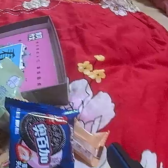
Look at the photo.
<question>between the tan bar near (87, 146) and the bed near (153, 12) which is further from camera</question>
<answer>the bed</answer>
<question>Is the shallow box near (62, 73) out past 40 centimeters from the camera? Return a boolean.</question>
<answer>false</answer>
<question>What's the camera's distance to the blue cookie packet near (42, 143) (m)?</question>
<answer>approximately 0.117 meters</answer>
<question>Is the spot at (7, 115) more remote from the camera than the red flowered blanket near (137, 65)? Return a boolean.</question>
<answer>false</answer>
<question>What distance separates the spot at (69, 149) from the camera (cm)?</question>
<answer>approximately 12.2 centimeters</answer>
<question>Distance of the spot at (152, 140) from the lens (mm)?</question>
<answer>approximately 151 millimeters</answer>
